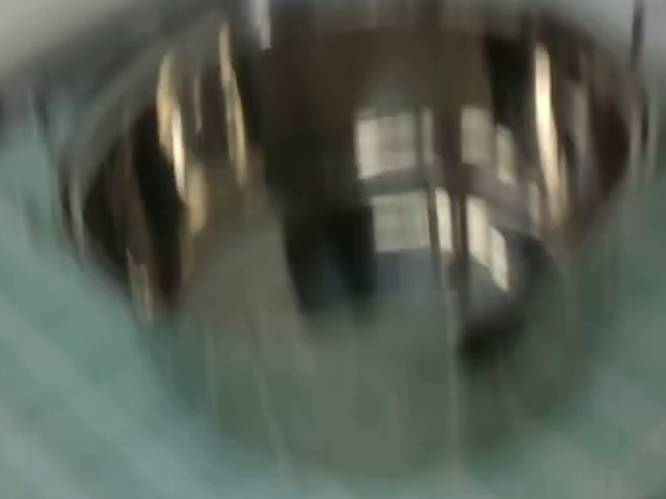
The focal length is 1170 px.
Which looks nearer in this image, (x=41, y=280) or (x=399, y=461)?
(x=399, y=461)

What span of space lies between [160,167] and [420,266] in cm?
13.5

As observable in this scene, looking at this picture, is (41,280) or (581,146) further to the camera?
(41,280)

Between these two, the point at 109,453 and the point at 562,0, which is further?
the point at 562,0

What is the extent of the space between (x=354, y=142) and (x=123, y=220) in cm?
13.1

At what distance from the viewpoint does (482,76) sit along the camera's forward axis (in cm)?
54.8

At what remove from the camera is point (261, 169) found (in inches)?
23.18

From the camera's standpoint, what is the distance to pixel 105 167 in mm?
513

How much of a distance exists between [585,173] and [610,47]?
62 millimetres

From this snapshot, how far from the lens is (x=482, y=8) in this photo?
0.52 meters

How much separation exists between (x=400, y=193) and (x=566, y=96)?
11.5 centimetres

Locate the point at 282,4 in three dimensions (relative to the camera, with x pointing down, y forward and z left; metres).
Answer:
(-0.110, 0.539, 0.023)

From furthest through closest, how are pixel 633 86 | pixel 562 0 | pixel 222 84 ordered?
pixel 562 0
pixel 222 84
pixel 633 86

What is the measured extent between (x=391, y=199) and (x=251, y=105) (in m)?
0.09

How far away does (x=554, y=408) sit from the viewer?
48.0cm

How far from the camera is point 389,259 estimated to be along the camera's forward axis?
0.58 meters

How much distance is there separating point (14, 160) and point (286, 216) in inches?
7.33

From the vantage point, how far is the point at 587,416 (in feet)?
1.67

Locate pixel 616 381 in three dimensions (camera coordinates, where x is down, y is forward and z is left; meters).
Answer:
(0.058, 0.521, -0.124)

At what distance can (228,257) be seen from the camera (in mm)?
593

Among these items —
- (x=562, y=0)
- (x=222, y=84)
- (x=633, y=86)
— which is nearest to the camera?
(x=633, y=86)

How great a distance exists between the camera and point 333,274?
0.58m

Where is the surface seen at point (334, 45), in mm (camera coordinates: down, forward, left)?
(-94, 555, -1)
